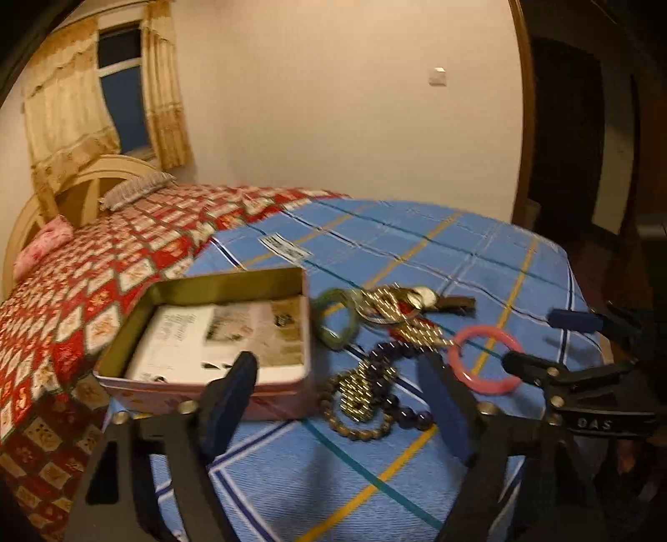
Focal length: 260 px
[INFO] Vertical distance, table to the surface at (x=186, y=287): 3.5 cm
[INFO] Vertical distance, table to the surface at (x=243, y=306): 0.0 cm
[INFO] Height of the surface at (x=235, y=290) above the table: 1.9 cm
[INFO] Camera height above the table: 17.8 cm
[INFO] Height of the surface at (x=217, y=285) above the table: 3.1 cm
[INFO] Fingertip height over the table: 7.3 cm
